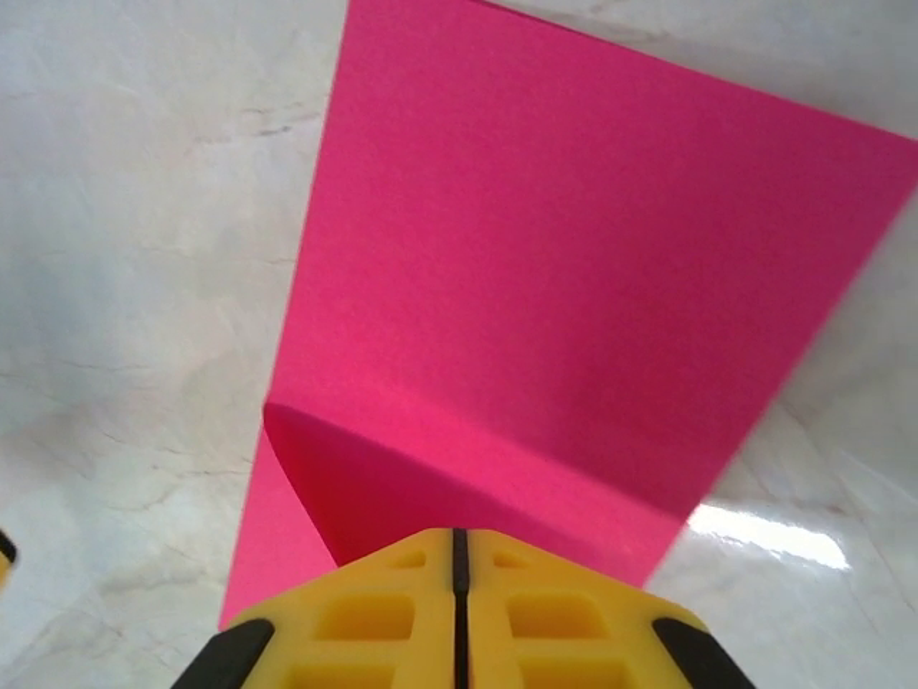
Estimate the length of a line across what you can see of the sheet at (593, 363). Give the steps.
Physical size ≈ 9.9 cm
Endpoints: (289, 299), (771, 401)
Size in pixels = √((771 − 289)² + (401 − 299)²) = 493 px
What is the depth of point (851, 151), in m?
0.078
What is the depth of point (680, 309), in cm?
9.4
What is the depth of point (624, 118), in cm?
8.9
